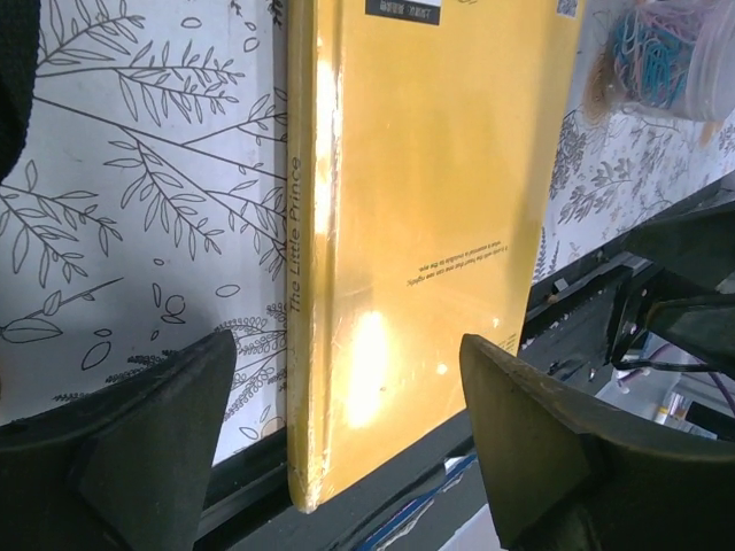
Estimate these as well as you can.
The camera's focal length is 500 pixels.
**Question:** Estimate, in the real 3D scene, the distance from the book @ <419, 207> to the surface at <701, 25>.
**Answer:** Approx. 0.186 m

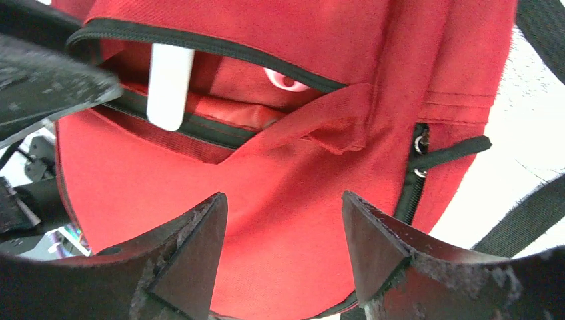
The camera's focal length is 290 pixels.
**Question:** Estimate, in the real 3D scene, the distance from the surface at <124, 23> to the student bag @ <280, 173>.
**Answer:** Approx. 0.123 m

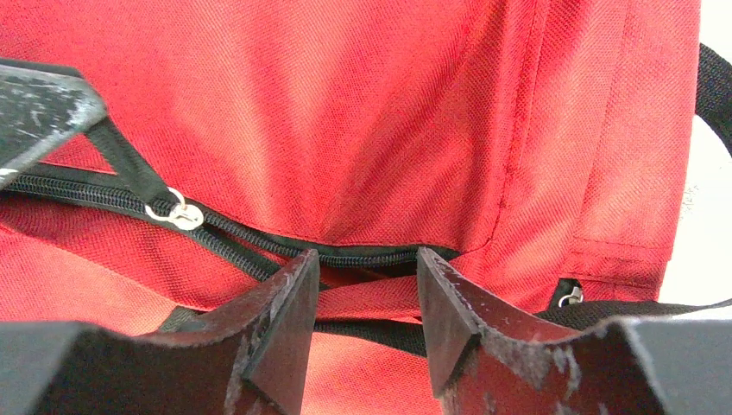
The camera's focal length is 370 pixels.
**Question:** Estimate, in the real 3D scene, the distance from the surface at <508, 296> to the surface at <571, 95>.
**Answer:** Approx. 0.082 m

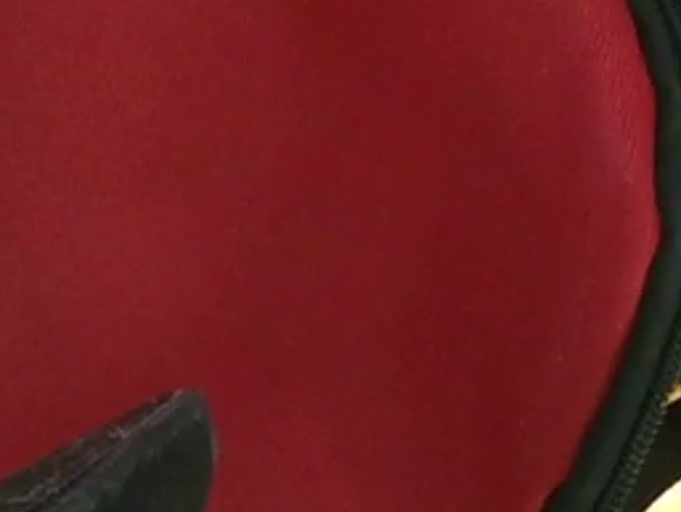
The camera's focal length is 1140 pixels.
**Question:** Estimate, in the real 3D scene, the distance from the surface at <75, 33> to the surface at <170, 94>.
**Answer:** Approx. 0.021 m

